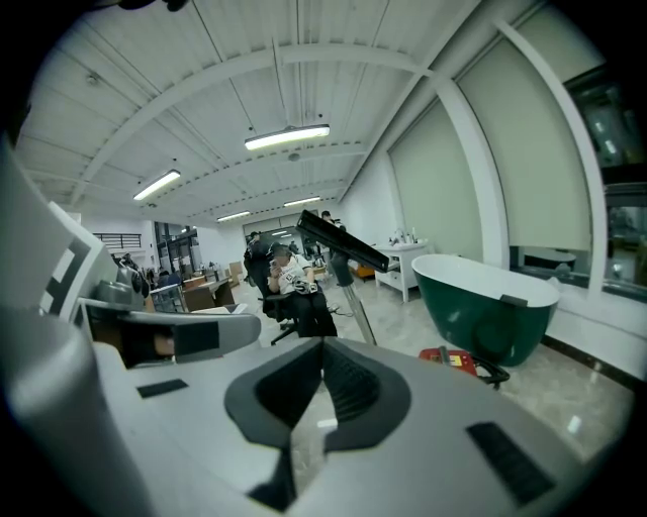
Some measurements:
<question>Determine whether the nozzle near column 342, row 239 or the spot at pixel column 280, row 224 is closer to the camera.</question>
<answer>I'd say the nozzle near column 342, row 239.</answer>
